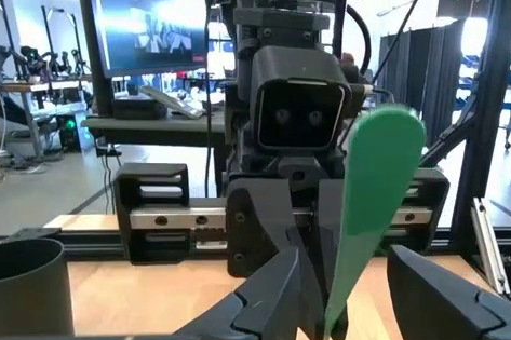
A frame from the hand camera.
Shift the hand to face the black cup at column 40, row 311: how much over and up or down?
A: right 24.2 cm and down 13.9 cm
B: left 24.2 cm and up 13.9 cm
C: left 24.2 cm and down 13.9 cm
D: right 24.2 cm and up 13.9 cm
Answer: C
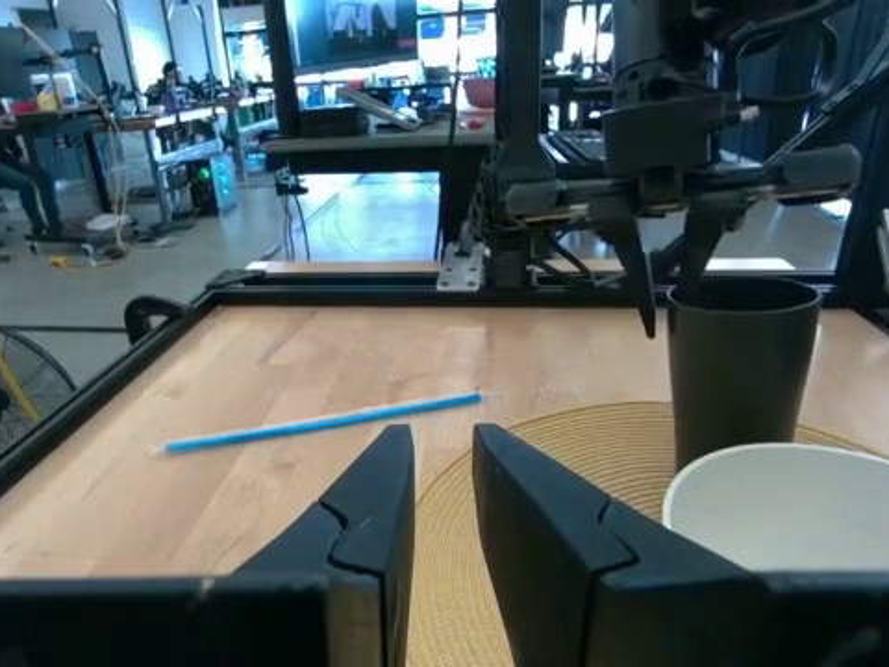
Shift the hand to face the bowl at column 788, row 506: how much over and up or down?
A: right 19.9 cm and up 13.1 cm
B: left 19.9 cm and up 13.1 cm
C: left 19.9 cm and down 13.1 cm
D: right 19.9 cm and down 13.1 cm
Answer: D
